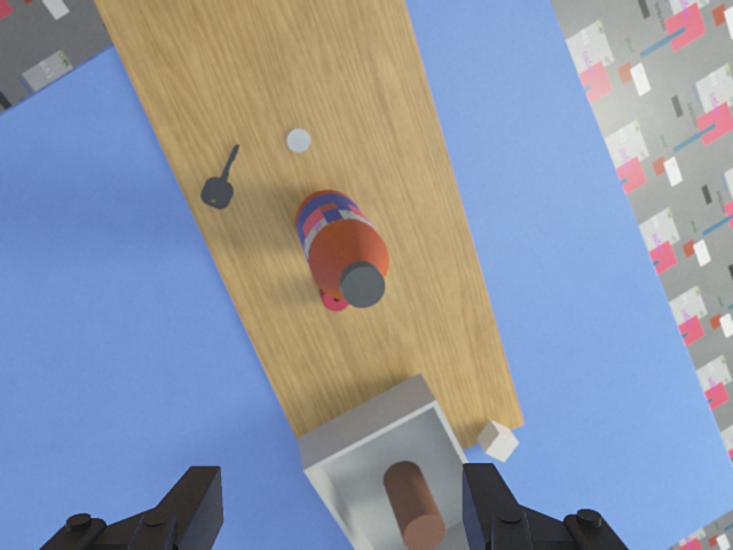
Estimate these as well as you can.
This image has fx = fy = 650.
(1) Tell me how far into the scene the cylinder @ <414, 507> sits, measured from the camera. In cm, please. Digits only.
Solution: 63.0
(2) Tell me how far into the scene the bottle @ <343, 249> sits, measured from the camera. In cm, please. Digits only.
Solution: 45.8
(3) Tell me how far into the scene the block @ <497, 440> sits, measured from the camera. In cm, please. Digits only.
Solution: 68.3
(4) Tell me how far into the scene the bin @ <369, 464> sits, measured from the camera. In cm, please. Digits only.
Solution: 69.1
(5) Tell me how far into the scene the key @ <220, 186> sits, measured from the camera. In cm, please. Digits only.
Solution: 56.1
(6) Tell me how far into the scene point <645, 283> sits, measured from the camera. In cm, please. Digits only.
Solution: 68.9
